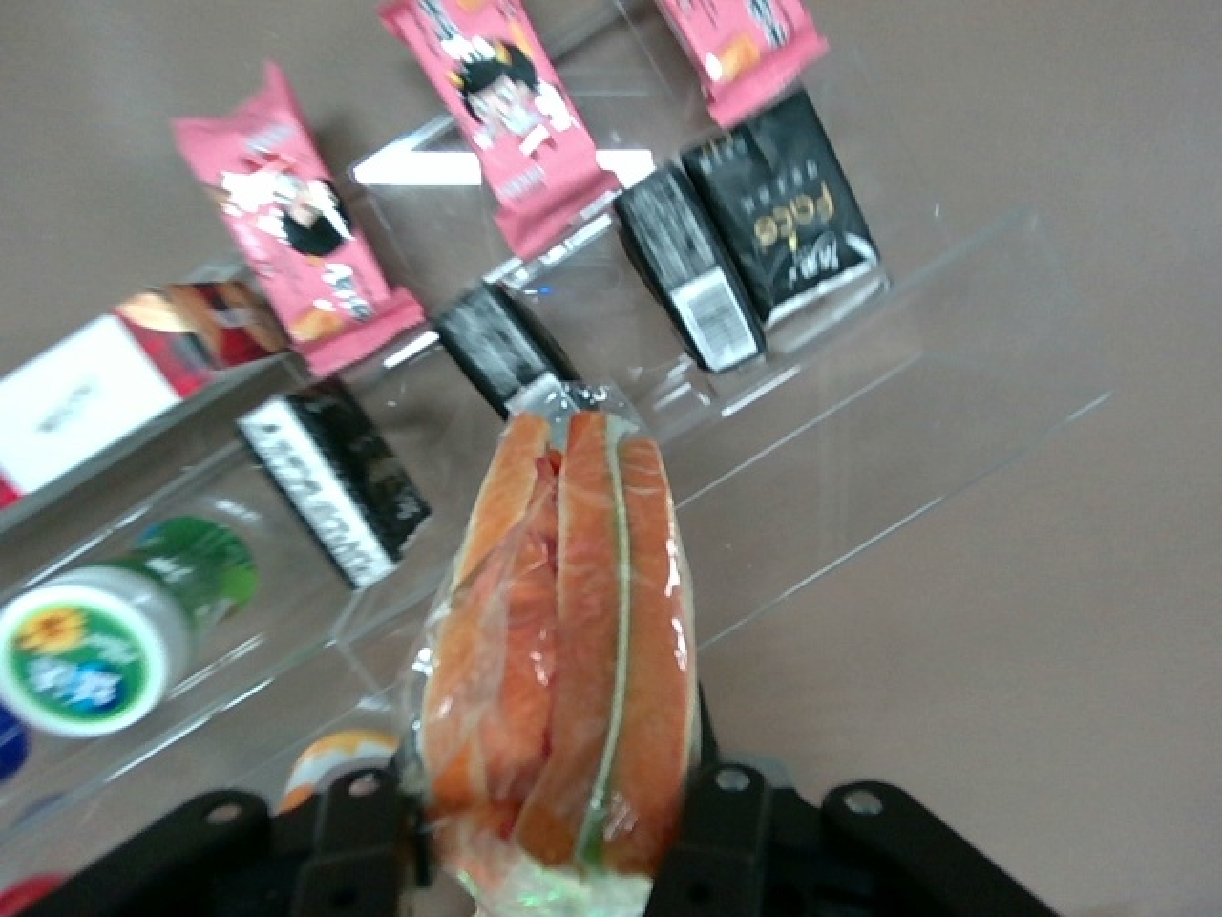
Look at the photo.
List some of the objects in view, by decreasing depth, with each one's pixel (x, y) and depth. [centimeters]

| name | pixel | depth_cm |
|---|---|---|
| clear acrylic display stand | [860, 419] | 41.3 |
| pink snack package | [743, 52] | 31.1 |
| pink snack package | [275, 195] | 31.0 |
| pink snack package | [485, 60] | 30.3 |
| black small box | [774, 186] | 27.0 |
| black small box | [321, 449] | 25.8 |
| black small box | [501, 346] | 25.3 |
| black small box | [667, 232] | 24.9 |
| green white plastic bottle | [88, 650] | 23.8 |

